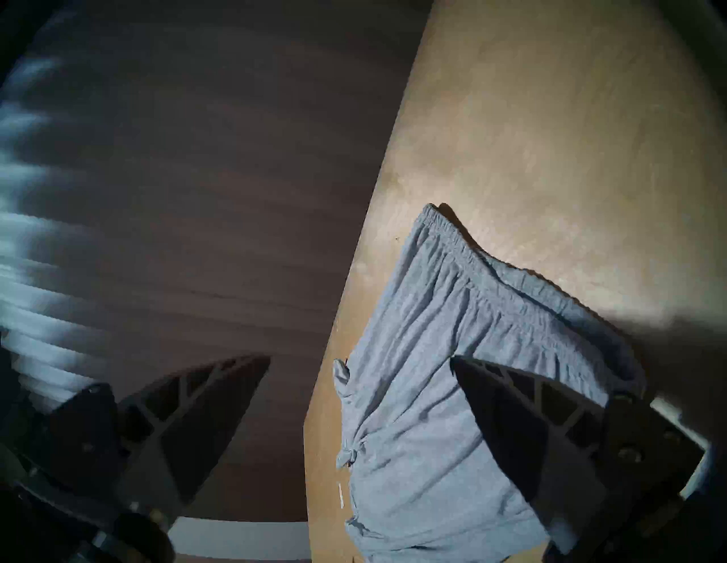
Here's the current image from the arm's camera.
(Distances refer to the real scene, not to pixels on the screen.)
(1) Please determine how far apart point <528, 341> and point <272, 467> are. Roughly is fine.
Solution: Approx. 235 centimeters.
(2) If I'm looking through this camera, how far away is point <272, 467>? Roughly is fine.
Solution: Approx. 191 centimeters.
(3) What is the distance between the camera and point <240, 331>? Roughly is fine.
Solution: Approx. 133 centimeters.
